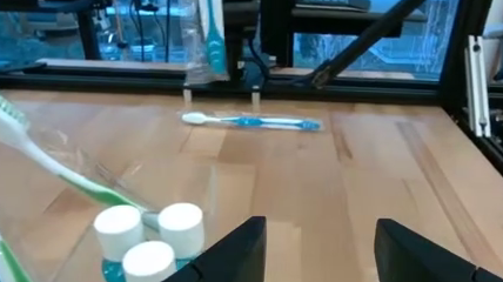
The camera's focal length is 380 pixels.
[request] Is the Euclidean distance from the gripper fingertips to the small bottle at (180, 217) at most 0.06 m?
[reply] No
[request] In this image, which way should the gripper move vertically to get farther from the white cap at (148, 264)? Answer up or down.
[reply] Up
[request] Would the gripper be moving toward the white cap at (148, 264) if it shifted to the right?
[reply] No
